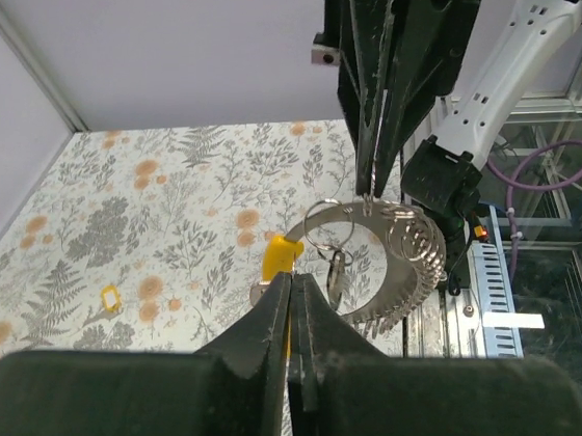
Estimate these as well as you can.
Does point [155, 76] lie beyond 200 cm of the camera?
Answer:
no
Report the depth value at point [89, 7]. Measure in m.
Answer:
Around 0.734 m.
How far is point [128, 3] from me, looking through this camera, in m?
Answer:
Looks like 0.716 m.
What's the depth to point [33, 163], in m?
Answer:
Depth: 0.846 m.
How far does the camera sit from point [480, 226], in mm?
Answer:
Close to 576 mm.
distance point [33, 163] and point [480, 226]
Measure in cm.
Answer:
roughly 86.2 cm
